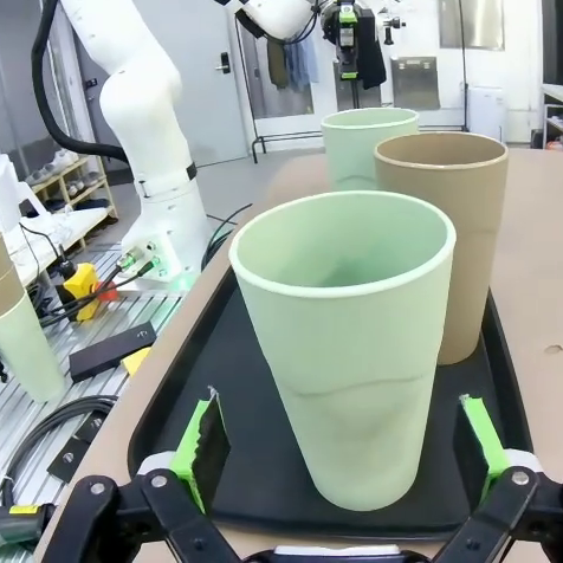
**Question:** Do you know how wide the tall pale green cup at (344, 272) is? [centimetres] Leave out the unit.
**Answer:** 7.1

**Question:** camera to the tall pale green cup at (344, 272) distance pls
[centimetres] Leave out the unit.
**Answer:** 21.1

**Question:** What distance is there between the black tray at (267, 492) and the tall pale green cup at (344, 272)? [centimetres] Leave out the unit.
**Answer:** 14.1

